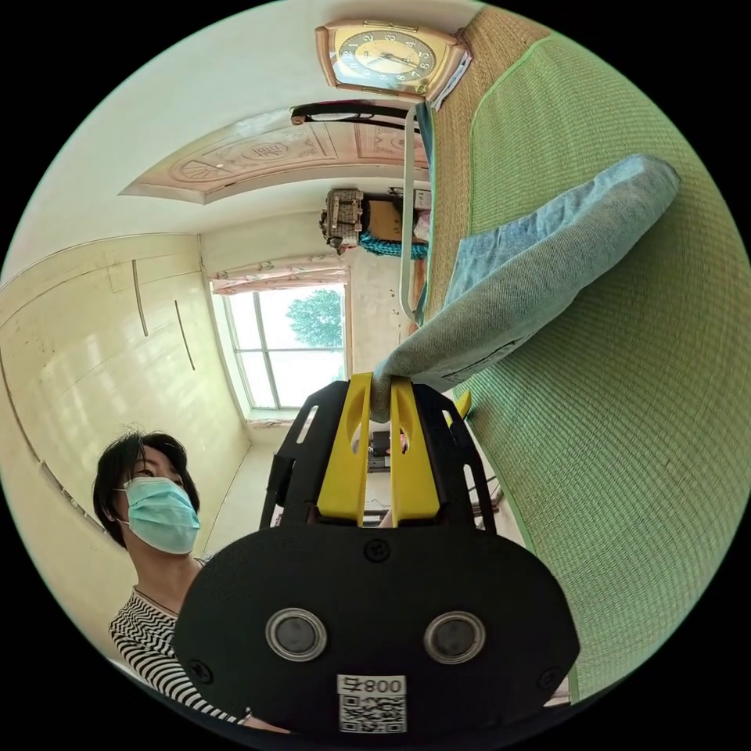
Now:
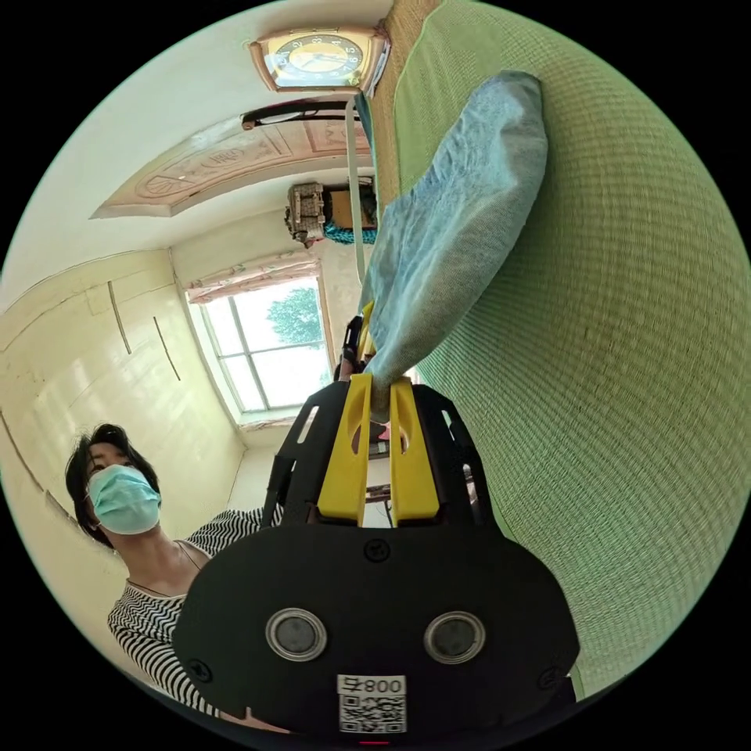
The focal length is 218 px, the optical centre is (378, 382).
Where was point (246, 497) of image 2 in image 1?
[246, 493]
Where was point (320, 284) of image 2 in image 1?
[347, 291]
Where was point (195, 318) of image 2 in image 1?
[216, 308]
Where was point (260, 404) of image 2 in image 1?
[271, 402]
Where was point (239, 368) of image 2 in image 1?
[255, 363]
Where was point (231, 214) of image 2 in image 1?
[266, 210]
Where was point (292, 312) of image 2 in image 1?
[312, 313]
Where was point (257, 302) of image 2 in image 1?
[280, 299]
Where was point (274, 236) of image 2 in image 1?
[307, 238]
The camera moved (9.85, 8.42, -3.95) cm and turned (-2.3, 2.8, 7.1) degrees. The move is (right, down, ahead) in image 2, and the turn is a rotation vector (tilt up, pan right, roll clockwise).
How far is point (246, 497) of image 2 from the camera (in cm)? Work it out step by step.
Match in image 1: (246, 493)
Lens distortion: too large to triangulate
Depth by eye ≈ 341.0 cm
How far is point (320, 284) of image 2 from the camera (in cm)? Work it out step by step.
Match in image 1: (347, 291)
Lens distortion: too large to triangulate
Depth by eye ≈ 314.9 cm
